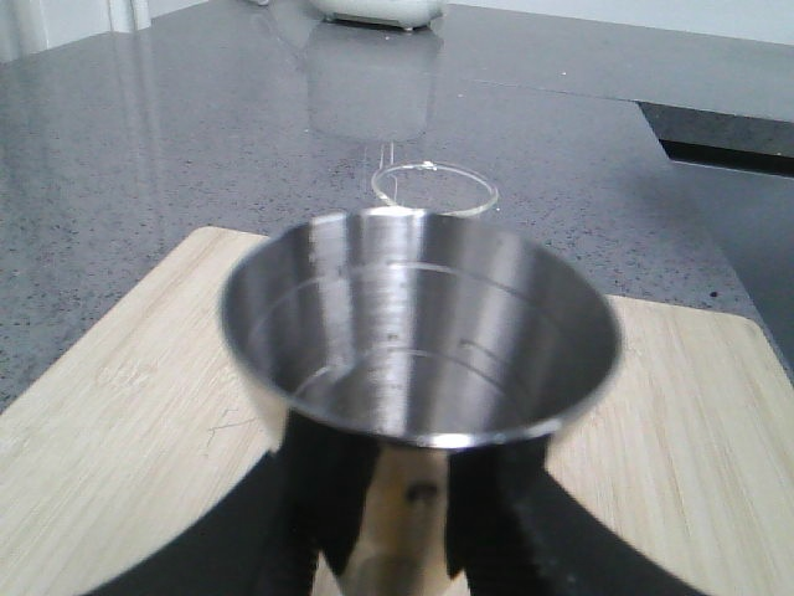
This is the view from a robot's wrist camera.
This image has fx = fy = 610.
tool-frame up/down offset to the jigger at (422, 323) (metres; use signs: + is up):
+0.029
the jigger at (422, 323) lateral displacement (metres; positive means right):
+0.004
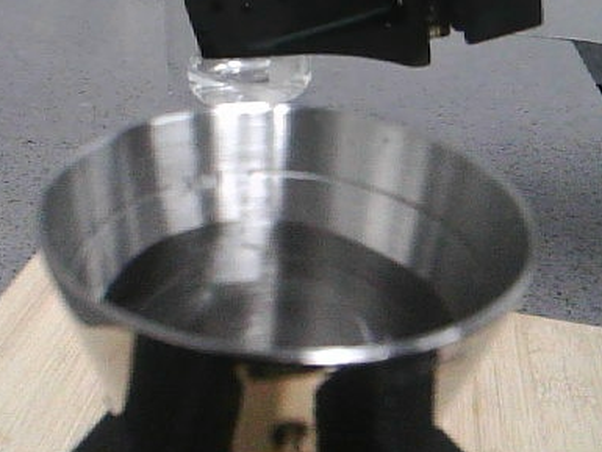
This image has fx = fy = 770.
tool-frame up/down offset to the steel jigger at (290, 313) (metres; positive means up):
+0.023
the steel jigger at (290, 313) lateral displacement (metres; count right as positive):
+0.003
